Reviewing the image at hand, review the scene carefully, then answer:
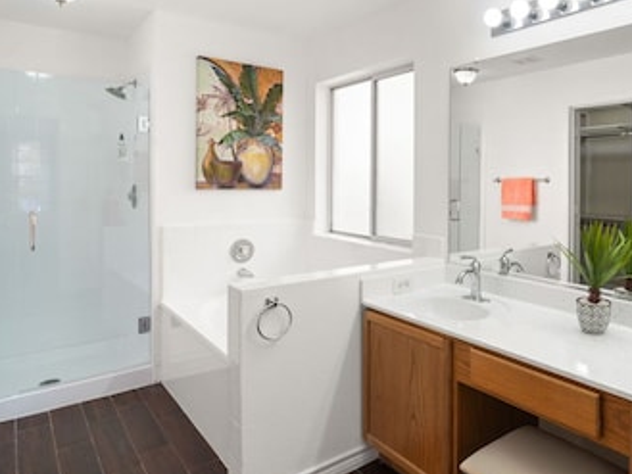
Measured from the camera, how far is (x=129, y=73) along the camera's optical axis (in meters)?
4.05

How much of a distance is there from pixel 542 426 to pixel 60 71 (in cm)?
392

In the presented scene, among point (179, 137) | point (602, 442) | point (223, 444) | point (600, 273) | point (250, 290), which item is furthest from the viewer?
point (179, 137)

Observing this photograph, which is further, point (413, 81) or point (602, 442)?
point (413, 81)

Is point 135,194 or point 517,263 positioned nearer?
point 517,263

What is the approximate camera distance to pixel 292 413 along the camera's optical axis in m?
2.24

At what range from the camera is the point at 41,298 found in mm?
3788

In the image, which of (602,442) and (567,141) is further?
(567,141)

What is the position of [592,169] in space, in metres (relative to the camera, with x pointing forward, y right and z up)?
(1.76, 1.11, 0.26)

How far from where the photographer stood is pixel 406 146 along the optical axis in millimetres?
2916

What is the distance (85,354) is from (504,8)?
11.1ft

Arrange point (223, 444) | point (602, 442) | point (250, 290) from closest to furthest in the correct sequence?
point (602, 442), point (250, 290), point (223, 444)

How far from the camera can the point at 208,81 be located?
11.5ft

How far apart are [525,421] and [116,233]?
9.52 ft

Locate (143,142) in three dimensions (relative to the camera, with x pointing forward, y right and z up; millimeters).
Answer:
(3616, -1118, 669)

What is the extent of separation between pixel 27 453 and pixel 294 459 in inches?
56.0

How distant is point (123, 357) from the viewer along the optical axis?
12.0 ft

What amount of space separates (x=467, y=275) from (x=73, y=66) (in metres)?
3.30

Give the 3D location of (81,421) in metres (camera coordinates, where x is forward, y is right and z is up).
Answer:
(3.19, -1.21, -0.97)

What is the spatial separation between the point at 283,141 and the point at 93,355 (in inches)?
74.3

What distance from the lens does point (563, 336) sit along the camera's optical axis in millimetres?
1703

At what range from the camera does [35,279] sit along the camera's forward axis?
376 cm

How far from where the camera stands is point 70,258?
3802 millimetres
